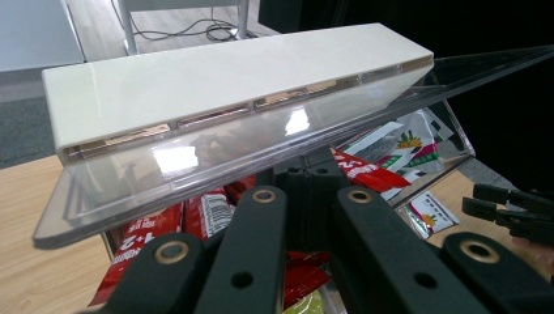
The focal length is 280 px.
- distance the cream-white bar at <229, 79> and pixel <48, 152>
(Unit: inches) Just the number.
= 53.5
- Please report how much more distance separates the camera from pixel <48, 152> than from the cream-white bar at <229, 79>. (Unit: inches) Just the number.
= 39.5
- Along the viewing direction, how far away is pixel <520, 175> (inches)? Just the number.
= 45.1
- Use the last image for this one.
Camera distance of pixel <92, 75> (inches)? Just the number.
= 5.8
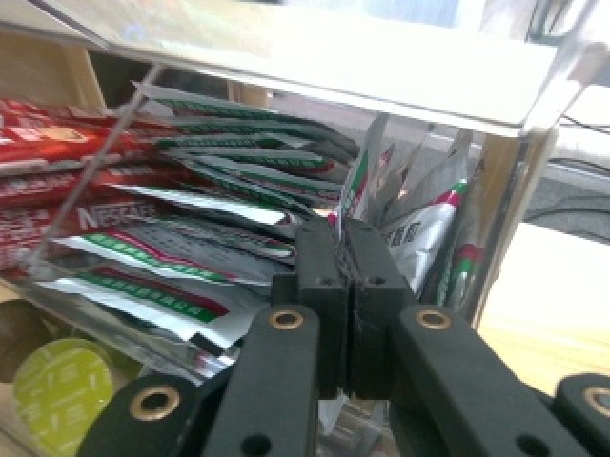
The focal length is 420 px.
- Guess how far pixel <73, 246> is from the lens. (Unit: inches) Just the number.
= 5.3
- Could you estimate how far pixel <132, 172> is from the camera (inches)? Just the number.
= 6.2
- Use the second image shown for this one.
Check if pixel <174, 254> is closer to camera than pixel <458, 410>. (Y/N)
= N
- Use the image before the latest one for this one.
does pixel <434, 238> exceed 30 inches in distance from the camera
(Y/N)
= N
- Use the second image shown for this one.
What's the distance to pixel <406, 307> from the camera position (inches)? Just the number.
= 3.1
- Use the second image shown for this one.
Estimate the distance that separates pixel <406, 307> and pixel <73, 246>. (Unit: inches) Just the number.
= 4.4
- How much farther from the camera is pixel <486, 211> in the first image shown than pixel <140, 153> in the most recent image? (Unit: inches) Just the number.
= 8.5
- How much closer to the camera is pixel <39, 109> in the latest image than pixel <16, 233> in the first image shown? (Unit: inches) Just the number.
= 5.6
